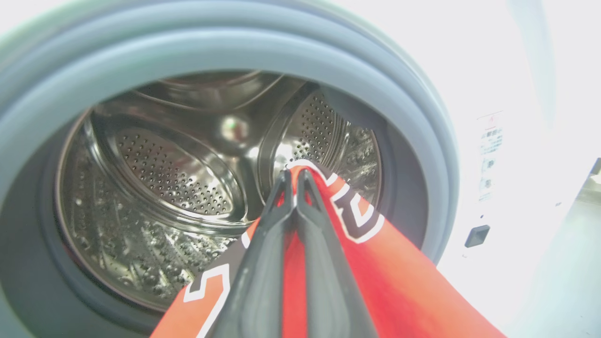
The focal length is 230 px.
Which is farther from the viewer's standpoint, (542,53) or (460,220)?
(460,220)

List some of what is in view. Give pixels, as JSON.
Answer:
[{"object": "perforated steel drum", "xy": [179, 173]}]

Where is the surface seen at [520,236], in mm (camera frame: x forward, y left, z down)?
(212, -212, 72)

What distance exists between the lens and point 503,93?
15.4 centimetres

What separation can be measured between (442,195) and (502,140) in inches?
2.43

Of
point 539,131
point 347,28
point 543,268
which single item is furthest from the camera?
point 543,268

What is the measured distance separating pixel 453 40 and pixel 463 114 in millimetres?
52

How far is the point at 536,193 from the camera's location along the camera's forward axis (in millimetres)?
190

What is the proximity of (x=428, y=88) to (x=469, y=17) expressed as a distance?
43 millimetres

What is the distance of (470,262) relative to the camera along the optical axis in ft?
0.739

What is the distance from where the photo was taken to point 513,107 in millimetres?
159

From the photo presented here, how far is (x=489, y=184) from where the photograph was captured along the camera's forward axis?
0.624 feet

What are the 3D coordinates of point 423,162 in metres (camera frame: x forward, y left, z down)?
(0.168, -0.091, 0.001)

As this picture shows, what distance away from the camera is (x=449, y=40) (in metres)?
0.134

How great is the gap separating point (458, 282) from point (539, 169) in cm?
13.6

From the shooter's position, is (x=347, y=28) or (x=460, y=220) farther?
(x=460, y=220)

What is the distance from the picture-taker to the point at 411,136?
0.154 m

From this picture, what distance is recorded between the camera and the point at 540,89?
149 mm
